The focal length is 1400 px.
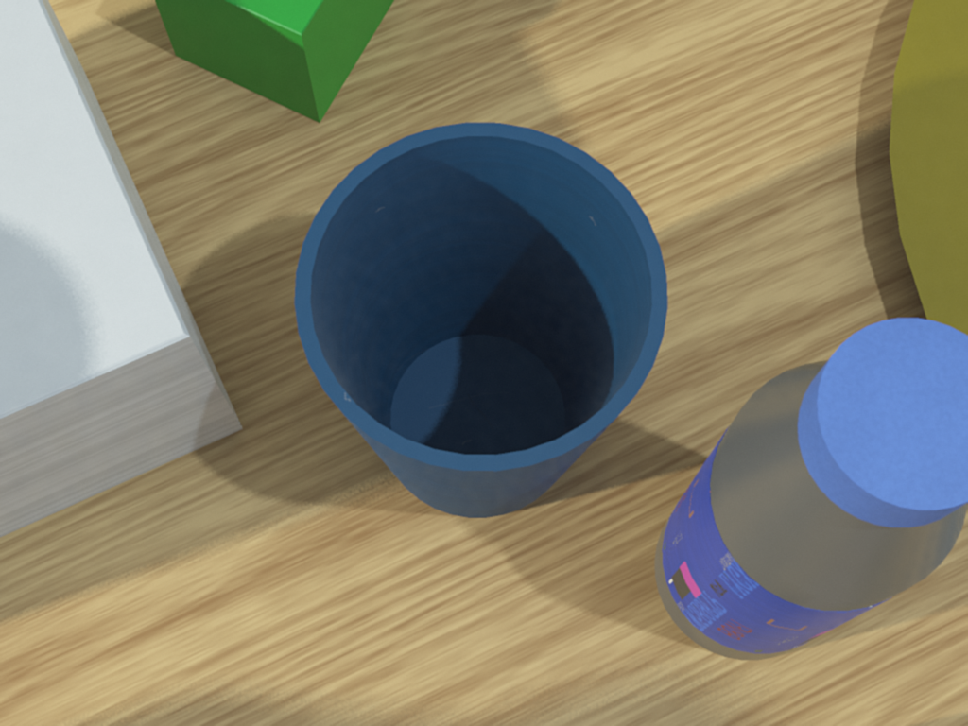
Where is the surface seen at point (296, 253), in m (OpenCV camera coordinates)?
(-0.049, -0.028, 0.364)

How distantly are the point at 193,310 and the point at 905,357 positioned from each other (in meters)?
0.202

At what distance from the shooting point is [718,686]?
0.331 meters

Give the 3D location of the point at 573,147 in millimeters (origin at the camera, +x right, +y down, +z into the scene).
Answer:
(17, -42, 273)

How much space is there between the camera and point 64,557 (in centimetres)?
33.9

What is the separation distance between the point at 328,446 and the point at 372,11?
118 millimetres

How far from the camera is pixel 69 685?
329 mm

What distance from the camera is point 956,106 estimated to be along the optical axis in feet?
1.199

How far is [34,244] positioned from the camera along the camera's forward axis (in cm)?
28.7

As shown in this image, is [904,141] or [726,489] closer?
[726,489]

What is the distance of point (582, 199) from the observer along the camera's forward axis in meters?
0.281

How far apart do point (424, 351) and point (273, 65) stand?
0.082 metres

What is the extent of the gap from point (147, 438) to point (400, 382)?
0.208 feet

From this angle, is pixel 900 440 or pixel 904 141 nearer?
pixel 900 440

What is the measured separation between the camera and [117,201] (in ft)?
0.952

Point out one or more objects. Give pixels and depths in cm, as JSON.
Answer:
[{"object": "bottle", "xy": [823, 493], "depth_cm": 22.3}]

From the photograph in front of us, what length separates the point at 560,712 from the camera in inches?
12.95

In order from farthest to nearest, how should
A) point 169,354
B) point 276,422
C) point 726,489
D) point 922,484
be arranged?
point 276,422 → point 169,354 → point 726,489 → point 922,484
